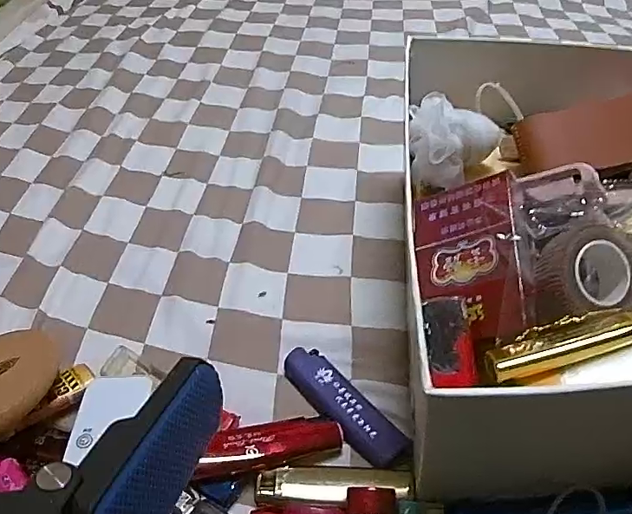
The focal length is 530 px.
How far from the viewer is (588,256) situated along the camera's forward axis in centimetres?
20.6

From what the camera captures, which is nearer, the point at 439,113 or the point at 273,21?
the point at 439,113

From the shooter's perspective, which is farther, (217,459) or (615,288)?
(217,459)

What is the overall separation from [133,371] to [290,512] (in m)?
0.11

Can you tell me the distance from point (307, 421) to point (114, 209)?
0.722 ft

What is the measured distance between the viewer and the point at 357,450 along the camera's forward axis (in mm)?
247

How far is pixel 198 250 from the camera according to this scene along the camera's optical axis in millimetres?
349

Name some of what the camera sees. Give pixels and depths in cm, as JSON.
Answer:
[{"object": "bed", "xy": [168, 153], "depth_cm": 42.8}, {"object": "white box", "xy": [558, 431], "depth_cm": 15.8}, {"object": "gold tube", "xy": [571, 340], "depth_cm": 18.7}, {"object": "brown wallet", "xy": [589, 140], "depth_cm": 27.6}, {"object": "purple lighter", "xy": [346, 405], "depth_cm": 25.7}]

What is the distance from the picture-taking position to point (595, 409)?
14.7 centimetres

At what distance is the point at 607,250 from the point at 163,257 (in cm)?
26.6

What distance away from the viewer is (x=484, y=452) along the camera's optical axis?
0.17 metres

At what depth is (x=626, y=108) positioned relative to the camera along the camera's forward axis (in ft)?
0.92

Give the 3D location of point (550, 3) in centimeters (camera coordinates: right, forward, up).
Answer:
(32.0, 64.1, 36.2)

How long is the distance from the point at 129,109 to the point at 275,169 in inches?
6.98

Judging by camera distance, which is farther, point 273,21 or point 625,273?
point 273,21

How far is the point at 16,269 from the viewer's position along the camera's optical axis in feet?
1.08

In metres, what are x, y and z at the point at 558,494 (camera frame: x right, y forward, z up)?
(0.103, 0.206, -0.111)

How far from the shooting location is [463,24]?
58.1 cm
